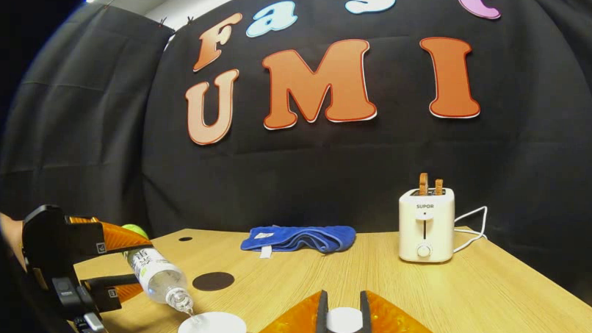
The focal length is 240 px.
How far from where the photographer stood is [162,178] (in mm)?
975

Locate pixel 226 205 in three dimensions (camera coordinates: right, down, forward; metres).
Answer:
(-0.262, 0.156, 0.836)

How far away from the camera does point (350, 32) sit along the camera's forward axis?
25.07 inches

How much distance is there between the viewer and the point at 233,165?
81.5 cm

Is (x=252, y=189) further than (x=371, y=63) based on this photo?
Yes

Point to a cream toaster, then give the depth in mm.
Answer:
(426, 228), 390 mm

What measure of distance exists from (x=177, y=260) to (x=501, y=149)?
3.228 feet

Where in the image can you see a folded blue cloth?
[298,239]

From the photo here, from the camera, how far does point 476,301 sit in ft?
0.69

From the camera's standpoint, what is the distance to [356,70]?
0.63 meters

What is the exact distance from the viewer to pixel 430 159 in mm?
560

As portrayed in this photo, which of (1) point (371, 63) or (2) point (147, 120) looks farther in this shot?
(2) point (147, 120)

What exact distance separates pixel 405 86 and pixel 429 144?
19.9cm

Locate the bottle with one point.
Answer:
[159, 276]

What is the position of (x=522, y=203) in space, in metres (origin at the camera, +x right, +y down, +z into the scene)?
(0.622, 0.101, 0.413)

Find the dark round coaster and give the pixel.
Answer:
(213,281)

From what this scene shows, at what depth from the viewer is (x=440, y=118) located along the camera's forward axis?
53.3cm

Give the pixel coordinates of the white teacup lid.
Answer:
[344,323]

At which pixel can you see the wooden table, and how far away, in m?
(500,316), 0.152 m

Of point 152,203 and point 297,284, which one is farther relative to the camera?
point 152,203

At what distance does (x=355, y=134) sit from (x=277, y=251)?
0.43m

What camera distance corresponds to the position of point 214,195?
2.797ft

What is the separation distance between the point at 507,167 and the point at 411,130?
0.31m
